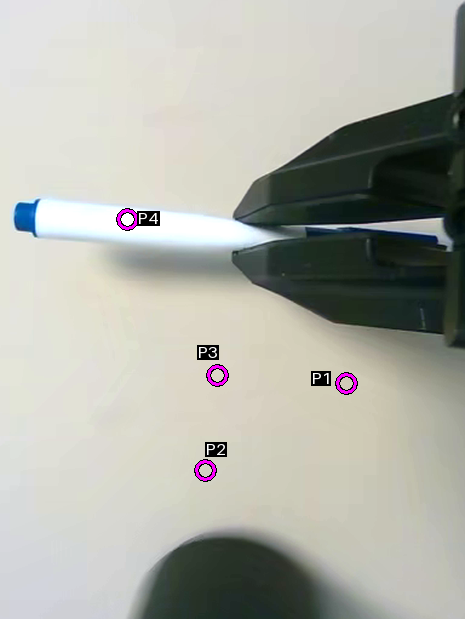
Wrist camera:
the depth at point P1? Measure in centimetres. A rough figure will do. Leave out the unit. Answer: 15
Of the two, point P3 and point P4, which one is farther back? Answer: point P3
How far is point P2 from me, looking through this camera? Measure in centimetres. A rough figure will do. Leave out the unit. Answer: 16
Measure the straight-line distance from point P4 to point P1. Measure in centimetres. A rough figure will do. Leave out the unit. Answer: 8
